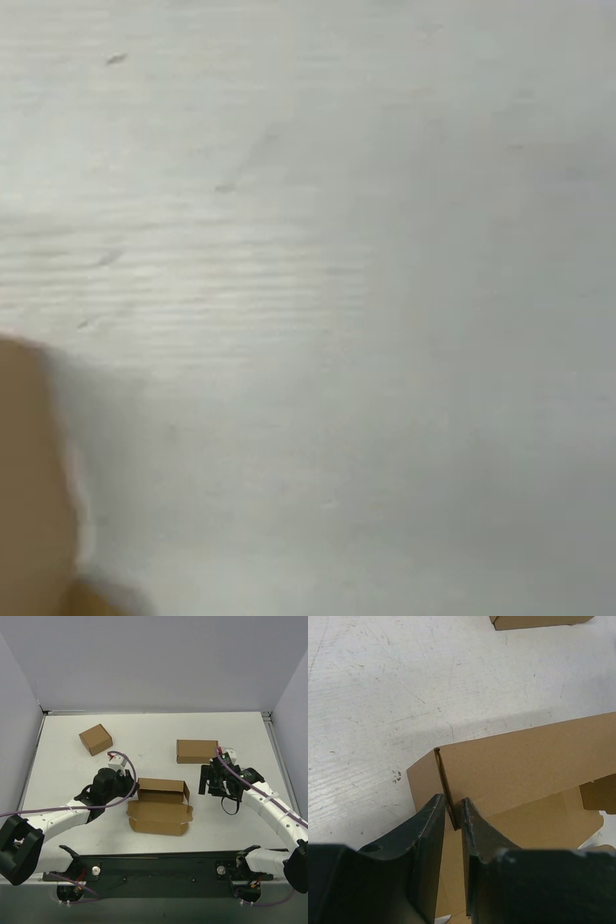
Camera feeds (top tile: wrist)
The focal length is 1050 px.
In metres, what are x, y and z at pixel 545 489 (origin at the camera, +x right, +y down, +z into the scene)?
(0.058, 0.045, 0.269)

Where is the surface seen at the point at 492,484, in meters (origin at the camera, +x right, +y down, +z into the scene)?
(0.045, 0.044, 0.269)

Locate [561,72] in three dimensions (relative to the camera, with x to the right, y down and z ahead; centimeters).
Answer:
(6.3, -5.9, 27.6)

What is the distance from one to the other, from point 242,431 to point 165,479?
24 mm

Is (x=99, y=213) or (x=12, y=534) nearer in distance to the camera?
(x=12, y=534)

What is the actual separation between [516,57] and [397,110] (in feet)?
0.106

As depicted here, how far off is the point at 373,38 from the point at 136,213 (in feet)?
0.251

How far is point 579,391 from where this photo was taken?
0.270 m

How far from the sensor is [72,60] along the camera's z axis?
0.916ft

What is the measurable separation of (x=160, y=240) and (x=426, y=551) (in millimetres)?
104

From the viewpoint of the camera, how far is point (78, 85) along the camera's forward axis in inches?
10.97

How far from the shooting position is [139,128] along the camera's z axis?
0.911 feet

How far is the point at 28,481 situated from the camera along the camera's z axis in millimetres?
237

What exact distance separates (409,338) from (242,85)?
79mm

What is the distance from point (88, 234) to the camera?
0.905 ft

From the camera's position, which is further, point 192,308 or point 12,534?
point 192,308

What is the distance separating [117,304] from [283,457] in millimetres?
59

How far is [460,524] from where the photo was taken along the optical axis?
268 millimetres

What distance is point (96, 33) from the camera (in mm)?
280

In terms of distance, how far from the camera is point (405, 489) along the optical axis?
269 mm
